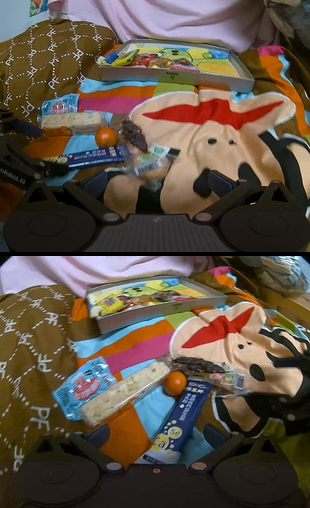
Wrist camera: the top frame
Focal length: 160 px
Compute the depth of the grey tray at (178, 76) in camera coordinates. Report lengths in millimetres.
approximately 308 millimetres
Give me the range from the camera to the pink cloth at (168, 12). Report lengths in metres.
approximately 0.44 metres
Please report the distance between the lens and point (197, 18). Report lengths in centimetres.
approximately 42 centimetres
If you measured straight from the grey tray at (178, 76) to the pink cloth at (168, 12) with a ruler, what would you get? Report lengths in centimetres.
approximately 31 centimetres
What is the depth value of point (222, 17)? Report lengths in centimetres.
approximately 42 centimetres
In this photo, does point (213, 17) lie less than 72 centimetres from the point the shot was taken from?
yes
